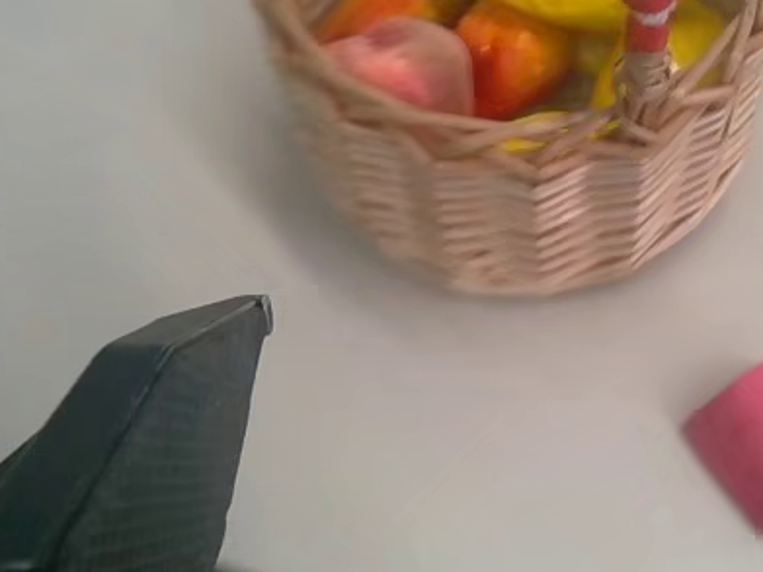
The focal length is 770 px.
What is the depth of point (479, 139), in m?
0.227
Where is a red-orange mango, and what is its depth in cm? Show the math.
Position in the image: (508, 49)
Opposite edges: (473, 65), (570, 42)
Apparent size = √((570 − 473)² + (65 − 42)²) = 100 px
Real size ≈ 4.2 cm
Depth = focal length × real size ÷ apparent size = 770 × 4.2 ÷ 100 = 32.3 cm
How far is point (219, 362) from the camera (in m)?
0.086
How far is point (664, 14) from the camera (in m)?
0.200
